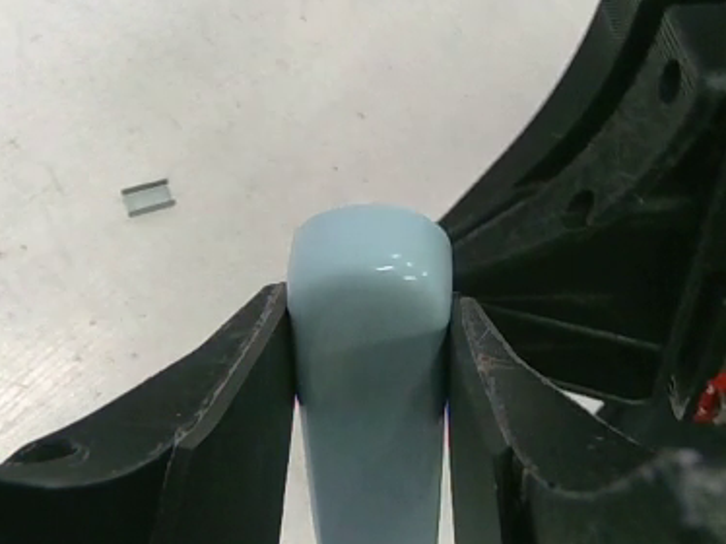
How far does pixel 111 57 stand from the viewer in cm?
40.5

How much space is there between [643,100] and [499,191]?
4.8 cm

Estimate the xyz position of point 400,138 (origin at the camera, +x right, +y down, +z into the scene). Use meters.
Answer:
(0.022, -0.079, 0.446)

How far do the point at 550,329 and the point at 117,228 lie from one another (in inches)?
10.52

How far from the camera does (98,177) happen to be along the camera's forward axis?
0.389 meters

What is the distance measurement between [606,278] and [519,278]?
0.064 feet

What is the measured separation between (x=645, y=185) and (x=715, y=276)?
0.028 metres

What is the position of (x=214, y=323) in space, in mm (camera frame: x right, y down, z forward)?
(-75, 25, 391)

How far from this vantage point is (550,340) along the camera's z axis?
188mm

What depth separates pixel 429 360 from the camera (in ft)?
0.418

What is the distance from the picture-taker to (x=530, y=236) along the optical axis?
0.529ft

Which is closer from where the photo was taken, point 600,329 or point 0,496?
point 0,496

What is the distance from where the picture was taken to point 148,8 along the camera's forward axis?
0.417 metres

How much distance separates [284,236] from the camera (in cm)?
41.2

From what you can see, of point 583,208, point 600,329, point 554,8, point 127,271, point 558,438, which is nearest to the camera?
point 558,438

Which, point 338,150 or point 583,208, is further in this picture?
point 338,150

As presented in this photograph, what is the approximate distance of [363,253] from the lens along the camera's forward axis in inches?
4.83

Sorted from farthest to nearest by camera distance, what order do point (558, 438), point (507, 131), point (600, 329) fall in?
point (507, 131) → point (600, 329) → point (558, 438)

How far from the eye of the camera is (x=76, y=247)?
0.379 m

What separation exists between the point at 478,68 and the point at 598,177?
1.136ft

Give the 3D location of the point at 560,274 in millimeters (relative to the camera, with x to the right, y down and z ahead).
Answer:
(44, 1, 171)

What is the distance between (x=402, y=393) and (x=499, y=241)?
8.3cm

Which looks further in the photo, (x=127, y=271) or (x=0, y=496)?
(x=127, y=271)
